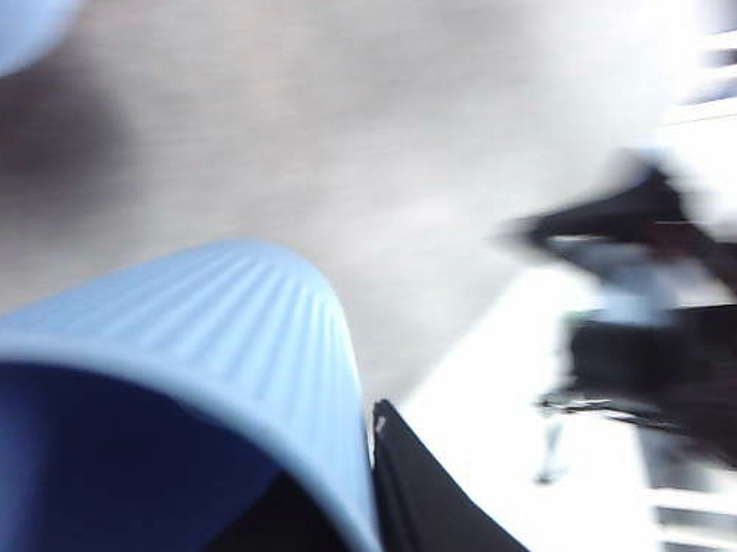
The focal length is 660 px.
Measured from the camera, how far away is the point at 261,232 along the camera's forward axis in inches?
11.89

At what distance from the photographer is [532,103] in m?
0.474

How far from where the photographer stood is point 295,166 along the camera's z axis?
316 mm

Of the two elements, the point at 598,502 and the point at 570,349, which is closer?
the point at 570,349

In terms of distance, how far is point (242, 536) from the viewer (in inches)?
3.11

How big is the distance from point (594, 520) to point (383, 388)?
332 millimetres

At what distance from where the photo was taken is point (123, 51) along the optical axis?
25.0cm

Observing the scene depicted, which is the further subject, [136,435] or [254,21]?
[254,21]

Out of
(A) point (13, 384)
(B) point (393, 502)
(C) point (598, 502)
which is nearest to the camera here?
(B) point (393, 502)

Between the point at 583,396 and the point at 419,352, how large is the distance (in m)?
0.158

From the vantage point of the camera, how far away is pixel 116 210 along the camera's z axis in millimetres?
253

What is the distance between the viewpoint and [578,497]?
56.8 cm

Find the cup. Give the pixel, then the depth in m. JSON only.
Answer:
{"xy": [179, 337], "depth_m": 0.094}

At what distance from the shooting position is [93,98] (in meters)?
0.243

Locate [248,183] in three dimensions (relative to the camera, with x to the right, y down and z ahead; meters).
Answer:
(-0.054, -0.041, 0.297)

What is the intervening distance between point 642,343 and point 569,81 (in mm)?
206

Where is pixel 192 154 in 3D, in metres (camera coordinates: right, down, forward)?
(-0.073, -0.051, 0.275)

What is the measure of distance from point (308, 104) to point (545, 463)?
0.349 m
